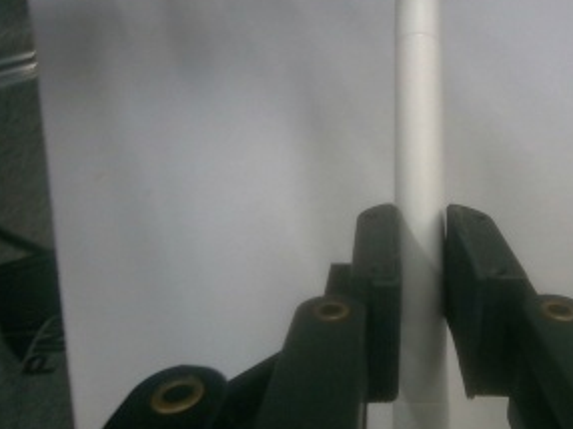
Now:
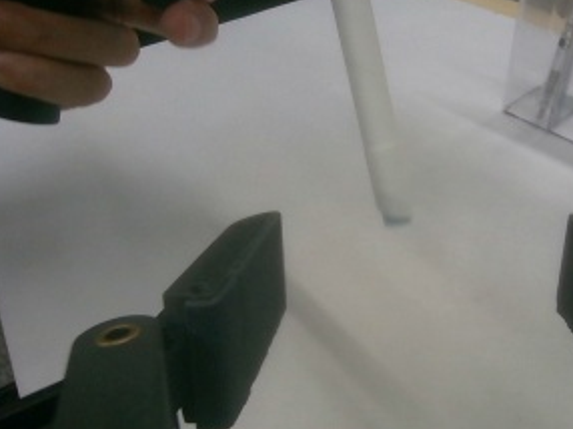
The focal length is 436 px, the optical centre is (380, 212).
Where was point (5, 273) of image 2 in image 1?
[66, 184]
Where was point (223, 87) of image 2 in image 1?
out of view
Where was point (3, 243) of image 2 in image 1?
[66, 131]
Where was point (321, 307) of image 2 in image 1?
hidden
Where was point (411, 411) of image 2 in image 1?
out of view
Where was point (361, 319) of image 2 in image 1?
out of view
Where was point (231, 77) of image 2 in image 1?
out of view
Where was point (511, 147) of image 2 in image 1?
out of view
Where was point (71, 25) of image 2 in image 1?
out of view
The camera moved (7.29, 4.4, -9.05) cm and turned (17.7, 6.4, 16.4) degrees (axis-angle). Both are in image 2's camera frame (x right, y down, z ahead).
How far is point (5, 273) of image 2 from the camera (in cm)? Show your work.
In image 1: (66, 184)
Lens distortion: small
Corrected for the turn = (66, 184) rotated by (-17.7, -6.4, -16.4) degrees = (-12, 438)
Parallax in y = 438 - 273 = 165 px
Pixels from centre = 438 - 212 = 226 px
Depth = (focal length × move down - pixels from centre × move ahead) / parallax = (436 × 4.4 - 226 × (-9.05)) / 165 = (1918.4 - (-2045.3)) / 165 = 3963.7 / 165 = 24.0 cm
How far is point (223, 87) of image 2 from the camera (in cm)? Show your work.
In image 1: out of view, so can't triangulate
Depth by eye ≈ 38.3 cm
